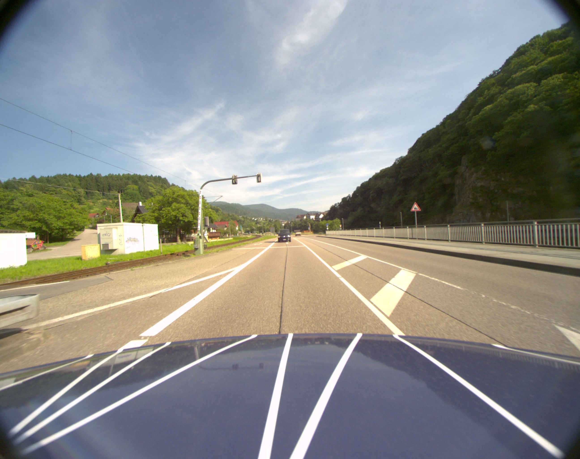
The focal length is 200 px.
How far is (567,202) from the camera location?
4845 centimetres

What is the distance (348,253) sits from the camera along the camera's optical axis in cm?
1326

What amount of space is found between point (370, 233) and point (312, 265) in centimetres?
2005

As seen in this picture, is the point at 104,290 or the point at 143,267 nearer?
the point at 104,290

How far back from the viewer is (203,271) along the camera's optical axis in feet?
30.2

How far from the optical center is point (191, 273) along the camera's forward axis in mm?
8943

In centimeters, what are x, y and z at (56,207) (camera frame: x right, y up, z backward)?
(-4998, 506, -4341)

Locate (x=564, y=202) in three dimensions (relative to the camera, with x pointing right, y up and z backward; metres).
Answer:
(65.56, 7.00, -48.96)

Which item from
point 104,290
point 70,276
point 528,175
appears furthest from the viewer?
point 528,175

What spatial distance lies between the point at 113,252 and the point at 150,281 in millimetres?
16047

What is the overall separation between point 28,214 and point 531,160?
119219mm

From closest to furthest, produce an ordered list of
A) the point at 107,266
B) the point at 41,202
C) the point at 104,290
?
the point at 104,290, the point at 107,266, the point at 41,202

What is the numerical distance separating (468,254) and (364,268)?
5174 millimetres

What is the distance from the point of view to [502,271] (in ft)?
22.1

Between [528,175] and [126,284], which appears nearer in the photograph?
[126,284]

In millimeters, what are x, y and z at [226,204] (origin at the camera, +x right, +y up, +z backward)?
(-9517, 4068, -29939)

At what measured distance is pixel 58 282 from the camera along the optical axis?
26.9 feet

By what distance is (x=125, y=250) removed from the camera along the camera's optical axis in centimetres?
1910

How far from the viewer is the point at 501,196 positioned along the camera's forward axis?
59.8 meters

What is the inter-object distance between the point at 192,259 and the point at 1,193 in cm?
7654

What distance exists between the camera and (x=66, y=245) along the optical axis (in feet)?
137

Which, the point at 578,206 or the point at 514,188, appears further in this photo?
the point at 514,188

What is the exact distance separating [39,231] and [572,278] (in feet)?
236
